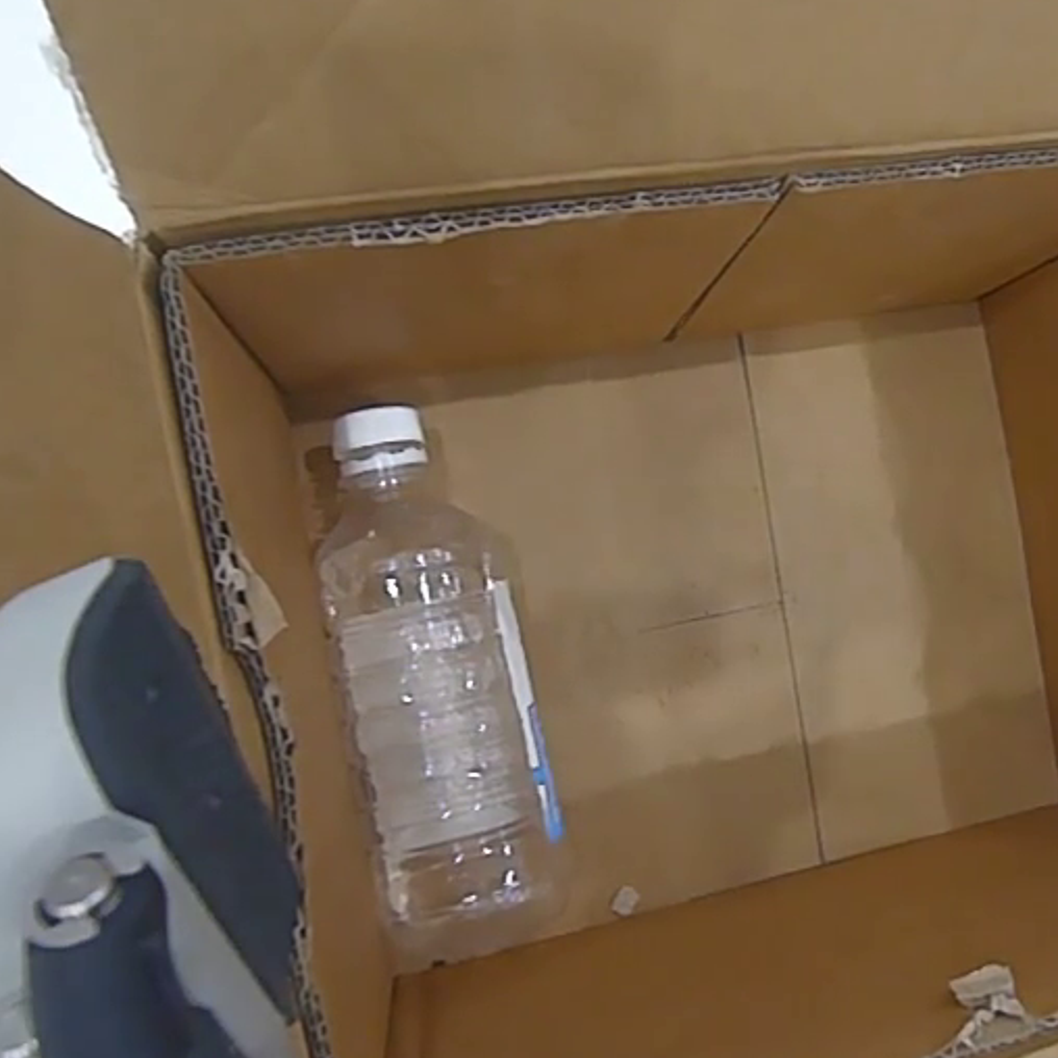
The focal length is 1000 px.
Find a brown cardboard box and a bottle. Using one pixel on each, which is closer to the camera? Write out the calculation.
Brown cardboard box: pixel (721, 1), depth ≈ 20.3 cm
Bottle: pixel (415, 582), depth ≈ 32.6 cm
Depths: 20.3 < 32.6
Closer: brown cardboard box
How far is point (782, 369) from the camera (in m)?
0.41
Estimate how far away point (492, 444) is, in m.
0.38
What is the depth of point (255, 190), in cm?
20.9
